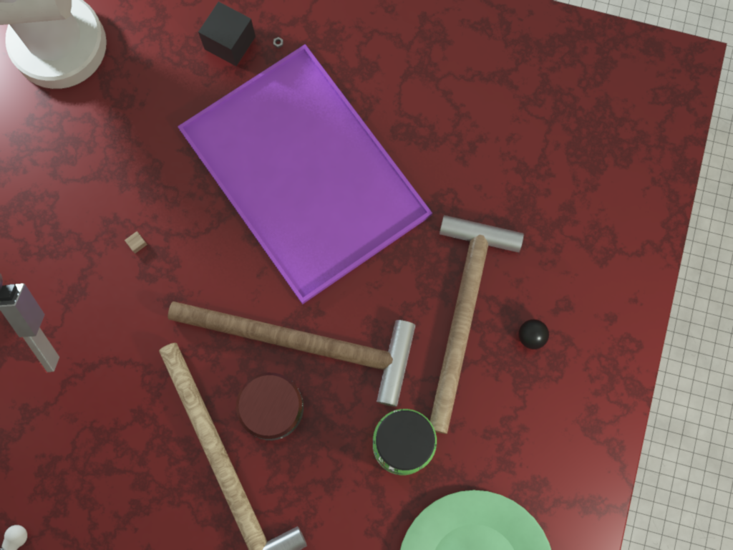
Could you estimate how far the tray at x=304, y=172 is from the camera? About 133 cm.
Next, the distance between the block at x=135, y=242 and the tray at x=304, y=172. About 25 cm.
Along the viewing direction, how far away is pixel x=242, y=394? About 123 cm.
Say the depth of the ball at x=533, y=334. About 125 cm.
